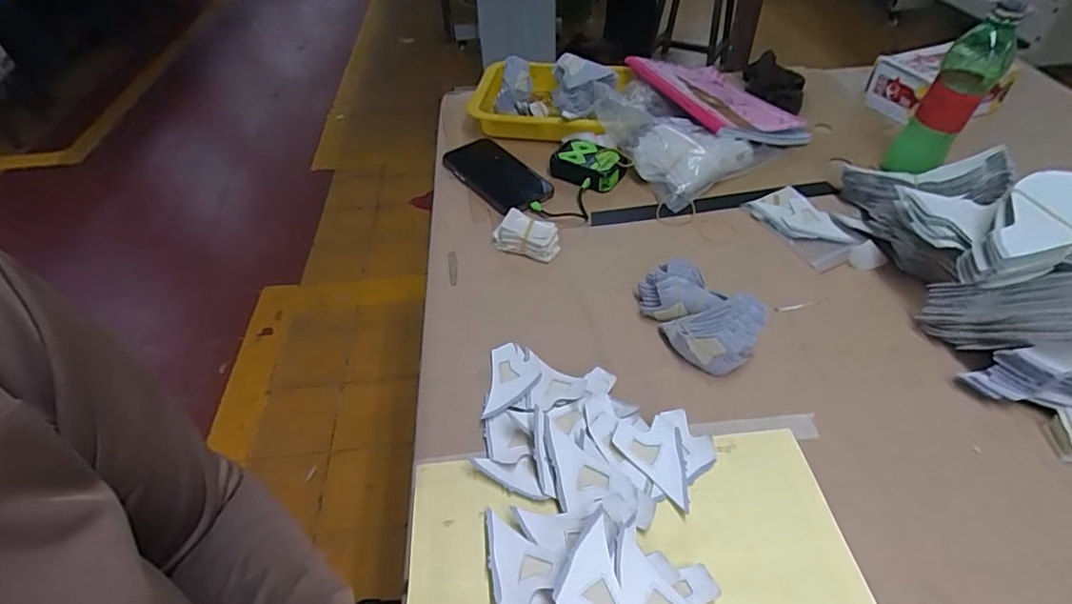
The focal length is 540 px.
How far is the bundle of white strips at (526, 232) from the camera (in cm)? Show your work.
Edges: (497, 226), (560, 249)
Actual size: about 7.7 cm
Size in the image = sqrt((560 - 497)^2 + (249 - 226)^2) = 67 px
Depth = focal length * actual size / size in the image = 540 * 7.7 / 67 = 62.1 cm
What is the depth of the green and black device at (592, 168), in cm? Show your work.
Edges: (553, 153), (622, 178)
Actual size: about 9.8 cm
Size in the image = sqrt((622 - 553)^2 + (178 - 153)^2) = 73 px
Depth = focal length * actual size / size in the image = 540 * 9.8 / 73 = 72.5 cm
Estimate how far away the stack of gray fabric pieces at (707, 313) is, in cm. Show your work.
Edges: (638, 284), (754, 348)
Actual size: about 12.8 cm
Size in the image = sqrt((754 - 638)^2 + (348 - 284)^2) = 132 px
Depth = focal length * actual size / size in the image = 540 * 12.8 / 132 = 52.4 cm
